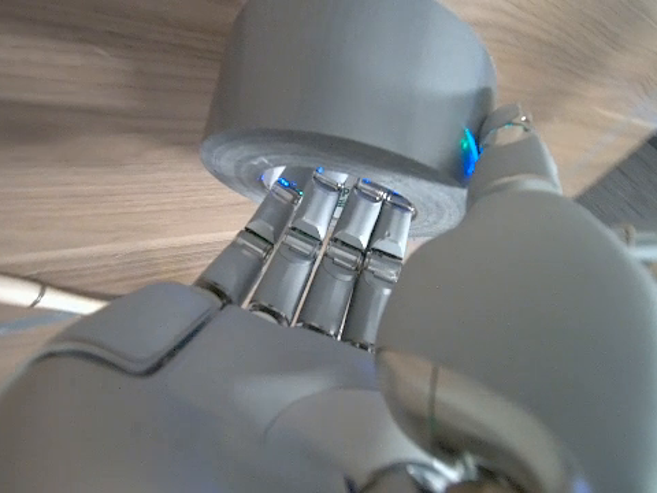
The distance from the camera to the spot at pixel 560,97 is 40.9 centimeters.
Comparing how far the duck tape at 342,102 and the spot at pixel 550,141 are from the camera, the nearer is the duck tape at 342,102.
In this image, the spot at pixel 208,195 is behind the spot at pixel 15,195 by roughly 6.9 centimeters.
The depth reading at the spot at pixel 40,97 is 15.6 centimeters.
